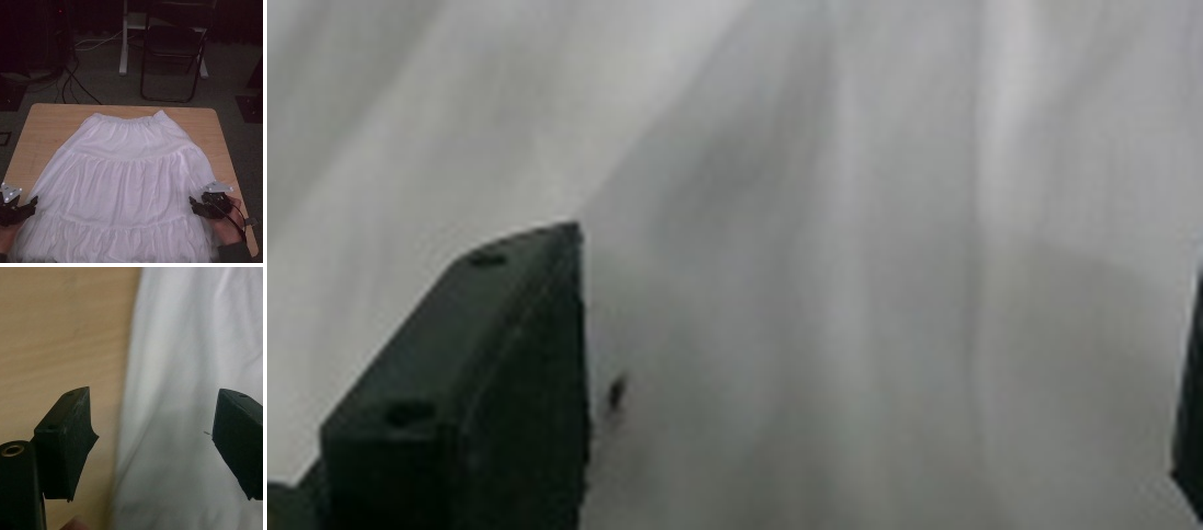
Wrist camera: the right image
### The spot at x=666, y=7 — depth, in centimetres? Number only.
15.6

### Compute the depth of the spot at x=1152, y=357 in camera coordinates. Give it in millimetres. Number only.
123

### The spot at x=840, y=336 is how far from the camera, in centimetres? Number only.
12.4

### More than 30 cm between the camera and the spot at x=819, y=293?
nope

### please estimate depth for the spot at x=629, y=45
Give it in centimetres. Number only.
15.4

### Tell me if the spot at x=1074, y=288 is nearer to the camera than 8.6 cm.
nope

